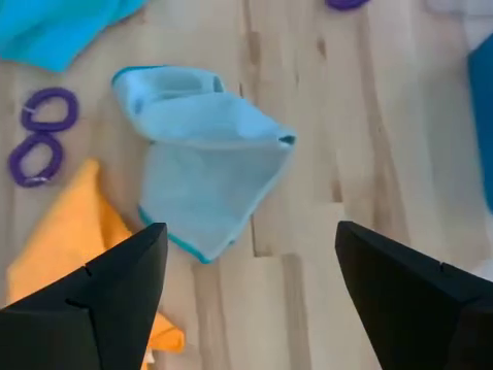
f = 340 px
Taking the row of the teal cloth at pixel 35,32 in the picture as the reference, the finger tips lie below it.
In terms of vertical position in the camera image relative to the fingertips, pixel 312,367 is further down.
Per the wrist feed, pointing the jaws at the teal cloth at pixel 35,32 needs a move up.
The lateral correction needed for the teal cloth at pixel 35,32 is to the left.
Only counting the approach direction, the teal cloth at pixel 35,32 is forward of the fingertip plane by 23.3 centimeters.
